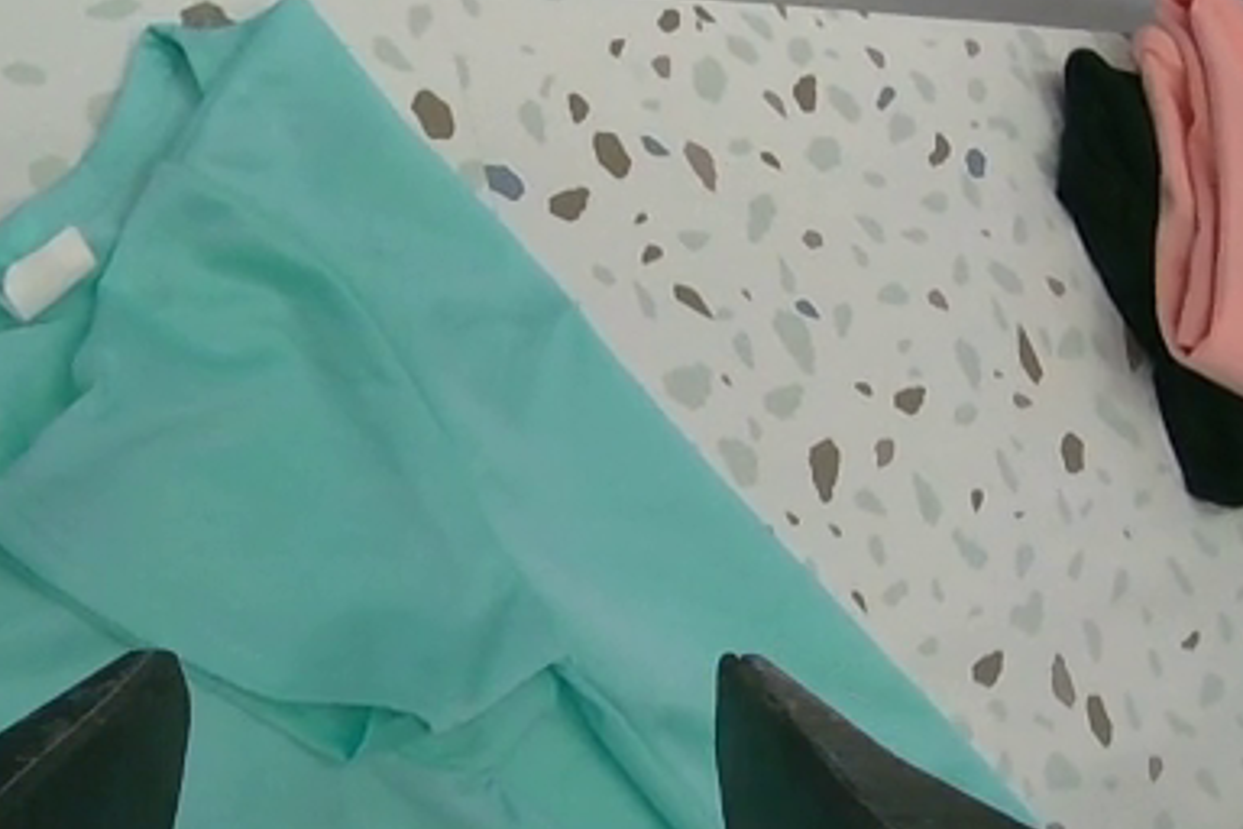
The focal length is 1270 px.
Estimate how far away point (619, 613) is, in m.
0.41
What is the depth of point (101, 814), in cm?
11.8
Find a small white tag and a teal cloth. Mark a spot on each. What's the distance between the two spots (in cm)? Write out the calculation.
Small white tag: pixel (46, 273), depth ≈ 34.7 cm
Teal cloth: pixel (318, 451), depth ≈ 37.3 cm
Difference across the image ≈ 8.6 cm
Depth difference = 37.3 − 34.7 = 2.6 cm
Distance = √(difference across the image² + depth difference²) = √(8.6² + 2.6²) = 9.0 cm
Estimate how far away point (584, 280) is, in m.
0.44
